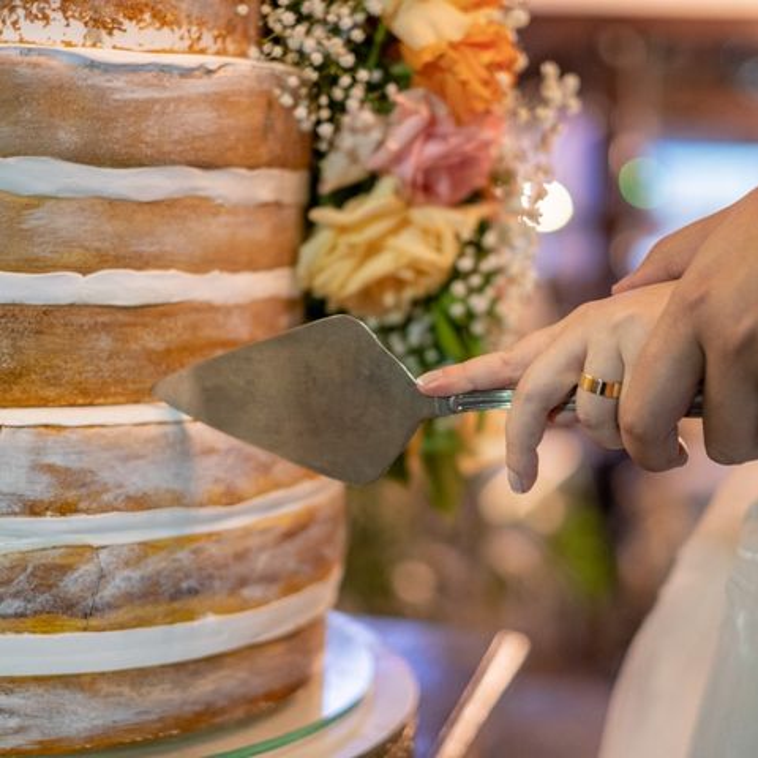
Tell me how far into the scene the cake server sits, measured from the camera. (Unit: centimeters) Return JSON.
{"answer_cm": 81.9}
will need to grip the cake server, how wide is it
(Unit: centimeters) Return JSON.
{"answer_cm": 6.1}
